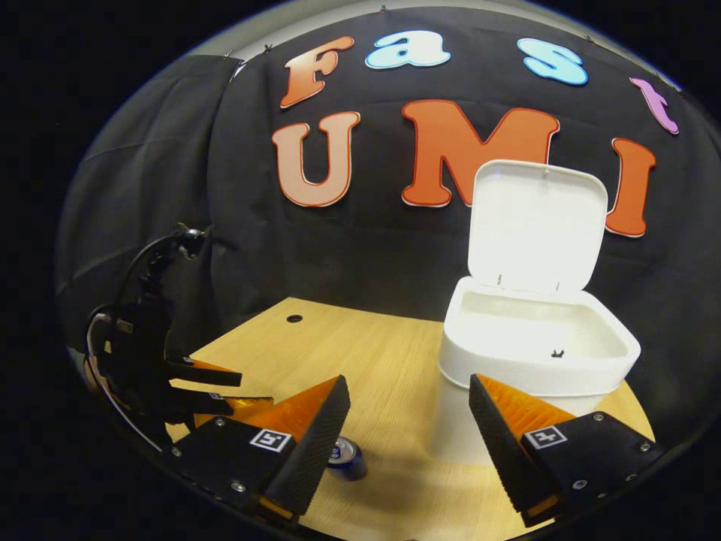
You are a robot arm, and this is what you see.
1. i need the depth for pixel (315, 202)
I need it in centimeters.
Looks like 62.1 cm.
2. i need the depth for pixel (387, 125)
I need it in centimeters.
Looks like 43.7 cm.
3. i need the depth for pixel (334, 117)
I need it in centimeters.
Looks like 47.5 cm.
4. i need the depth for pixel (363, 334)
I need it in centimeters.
Looks like 60.3 cm.
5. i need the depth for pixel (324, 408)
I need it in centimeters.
Looks like 10.2 cm.
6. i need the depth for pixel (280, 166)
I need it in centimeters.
Looks like 61.6 cm.
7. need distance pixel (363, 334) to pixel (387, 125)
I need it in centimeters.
57.7 cm or so.
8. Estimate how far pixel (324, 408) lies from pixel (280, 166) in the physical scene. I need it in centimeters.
I get 69.9 cm.
